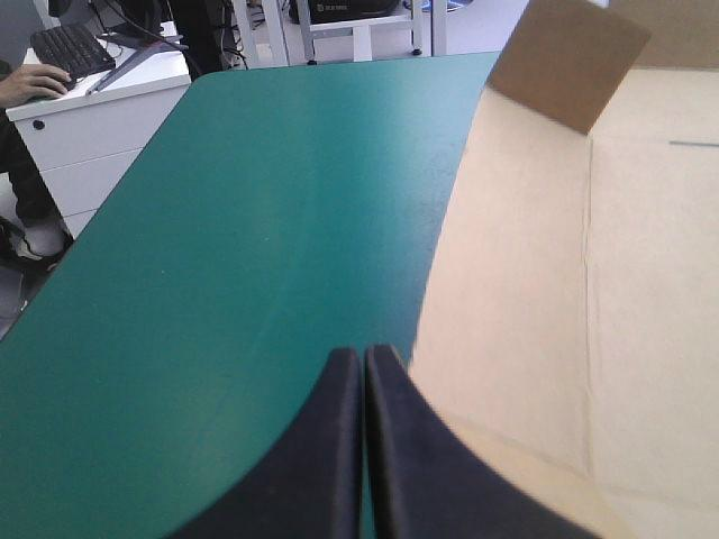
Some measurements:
Guess how far pixel (19, 428) is from the lens.
323 mm

Tell me the distance between the camera and pixel (362, 230).
433 mm

How long would a straight line from pixel (19, 428) to pixel (362, 230) be?
255 mm

